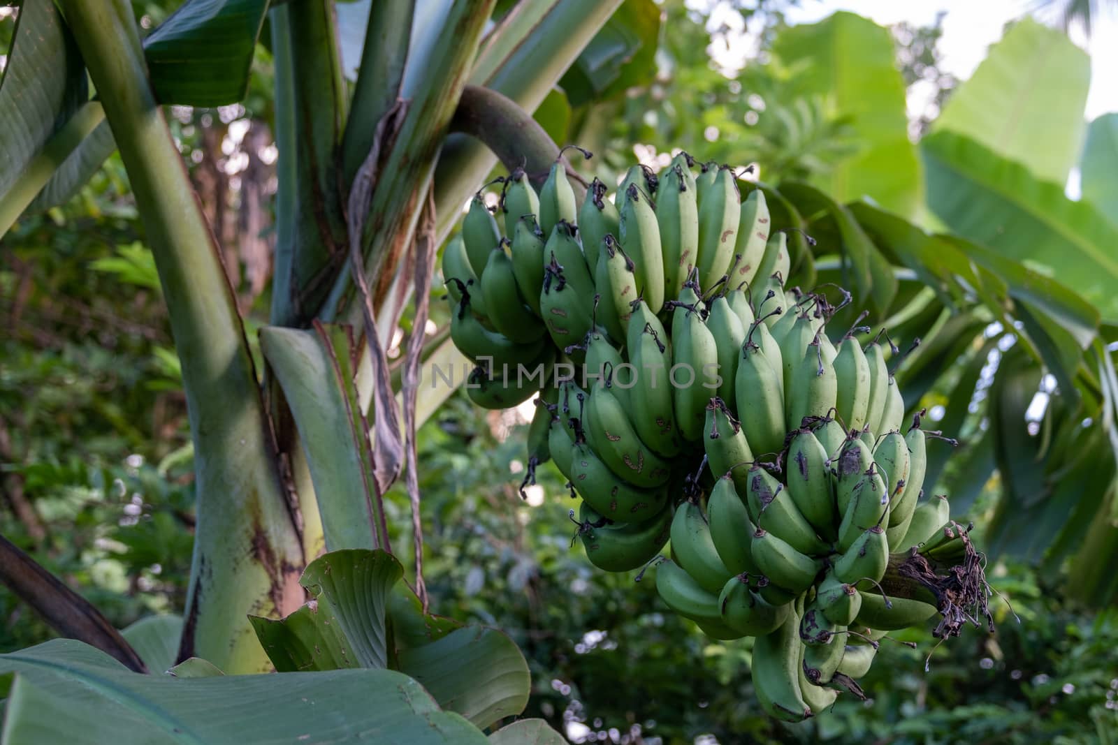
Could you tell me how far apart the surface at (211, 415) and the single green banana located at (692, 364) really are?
approximately 0.529 m
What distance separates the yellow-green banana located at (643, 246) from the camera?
approximately 1.075 m
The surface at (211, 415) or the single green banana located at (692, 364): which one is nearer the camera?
the single green banana located at (692, 364)
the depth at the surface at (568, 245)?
approximately 1.106 m
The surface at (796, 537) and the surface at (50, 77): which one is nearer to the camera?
the surface at (796, 537)
